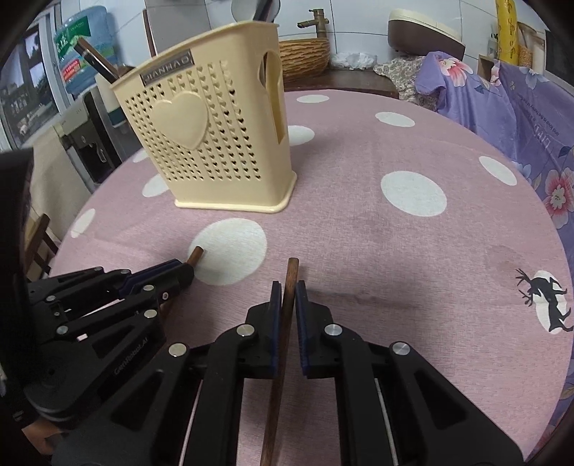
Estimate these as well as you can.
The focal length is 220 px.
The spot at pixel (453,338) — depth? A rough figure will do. 99 mm
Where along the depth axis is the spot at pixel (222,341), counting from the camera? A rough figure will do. 69 mm
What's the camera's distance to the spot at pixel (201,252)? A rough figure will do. 174 mm
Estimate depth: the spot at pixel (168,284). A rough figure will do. 124 mm
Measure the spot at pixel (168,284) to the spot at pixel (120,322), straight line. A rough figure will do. 51 mm
